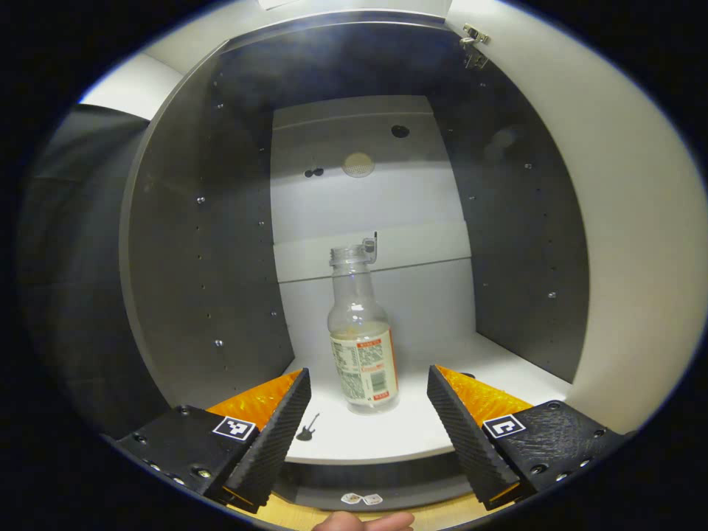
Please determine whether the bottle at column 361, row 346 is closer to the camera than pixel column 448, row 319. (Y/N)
Y

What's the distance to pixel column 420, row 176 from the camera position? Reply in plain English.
0.363 metres from the camera.

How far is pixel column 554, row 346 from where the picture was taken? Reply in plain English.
Depth: 0.164 metres.

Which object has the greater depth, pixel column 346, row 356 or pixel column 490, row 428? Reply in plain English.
I'd go with pixel column 346, row 356.

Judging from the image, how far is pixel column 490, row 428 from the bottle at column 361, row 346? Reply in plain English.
About 0.132 metres.

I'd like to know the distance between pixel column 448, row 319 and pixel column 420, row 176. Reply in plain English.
I get 0.278 metres.

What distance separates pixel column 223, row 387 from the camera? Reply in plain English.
0.173 metres, roughly.

